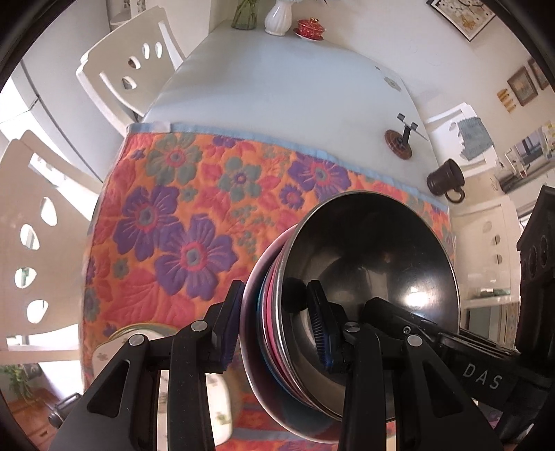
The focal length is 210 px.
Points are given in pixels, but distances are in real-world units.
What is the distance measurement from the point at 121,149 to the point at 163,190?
0.140m

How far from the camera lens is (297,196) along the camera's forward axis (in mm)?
335

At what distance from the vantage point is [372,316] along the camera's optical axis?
0.405ft

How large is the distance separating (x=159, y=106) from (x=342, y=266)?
447mm

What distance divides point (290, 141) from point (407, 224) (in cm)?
30.7

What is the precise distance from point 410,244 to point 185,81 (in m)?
0.531

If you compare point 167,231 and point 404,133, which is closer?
point 167,231

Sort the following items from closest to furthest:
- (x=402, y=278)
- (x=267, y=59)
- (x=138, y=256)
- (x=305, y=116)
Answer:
(x=402, y=278) < (x=138, y=256) < (x=305, y=116) < (x=267, y=59)

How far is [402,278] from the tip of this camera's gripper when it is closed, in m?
0.091

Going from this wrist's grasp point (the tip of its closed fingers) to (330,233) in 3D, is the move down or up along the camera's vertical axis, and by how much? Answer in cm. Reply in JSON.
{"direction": "up", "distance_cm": 3.3}

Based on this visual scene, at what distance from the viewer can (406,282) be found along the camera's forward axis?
0.421 ft

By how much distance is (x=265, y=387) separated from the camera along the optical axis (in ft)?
0.293

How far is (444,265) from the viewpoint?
0.104 meters

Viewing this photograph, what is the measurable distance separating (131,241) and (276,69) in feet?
1.737

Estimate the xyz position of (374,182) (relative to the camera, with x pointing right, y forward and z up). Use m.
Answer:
(0.198, 0.388, 0.099)

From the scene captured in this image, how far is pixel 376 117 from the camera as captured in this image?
1.568 ft

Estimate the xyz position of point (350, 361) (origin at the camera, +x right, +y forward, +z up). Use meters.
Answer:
(0.027, 0.063, -0.047)

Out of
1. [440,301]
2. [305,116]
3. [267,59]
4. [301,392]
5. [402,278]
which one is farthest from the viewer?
[267,59]

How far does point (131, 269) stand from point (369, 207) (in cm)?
29.3

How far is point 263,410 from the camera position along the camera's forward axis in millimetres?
229

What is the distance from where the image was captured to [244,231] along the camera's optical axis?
0.297m

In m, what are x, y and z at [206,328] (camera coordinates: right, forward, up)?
(-0.027, 0.075, -0.038)

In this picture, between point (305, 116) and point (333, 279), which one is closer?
point (333, 279)

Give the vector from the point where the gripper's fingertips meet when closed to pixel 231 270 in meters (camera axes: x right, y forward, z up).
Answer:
(-0.058, 0.148, -0.017)

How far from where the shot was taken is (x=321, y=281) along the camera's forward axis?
0.138 m

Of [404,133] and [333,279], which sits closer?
[333,279]

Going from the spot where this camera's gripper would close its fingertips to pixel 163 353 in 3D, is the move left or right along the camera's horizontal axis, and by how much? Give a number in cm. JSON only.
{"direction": "left", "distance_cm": 4.2}
